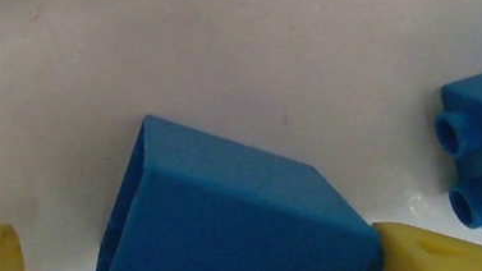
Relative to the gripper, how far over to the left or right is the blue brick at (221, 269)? Something like 4 millimetres to the right.
